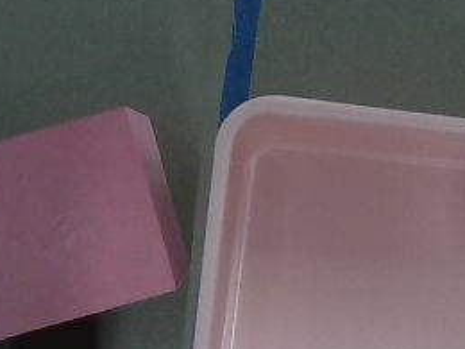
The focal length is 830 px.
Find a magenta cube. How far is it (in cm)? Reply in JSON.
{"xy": [63, 208], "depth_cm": 24.7}
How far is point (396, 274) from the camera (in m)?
0.316
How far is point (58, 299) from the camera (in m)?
0.248
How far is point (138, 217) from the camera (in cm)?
24.8
